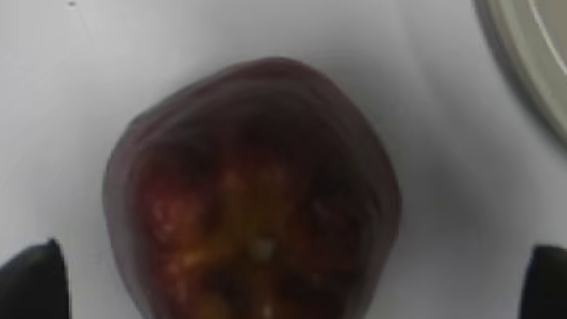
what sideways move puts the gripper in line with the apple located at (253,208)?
Left 0.007 m.
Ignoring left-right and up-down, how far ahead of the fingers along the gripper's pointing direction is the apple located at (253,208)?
About 0.031 m.
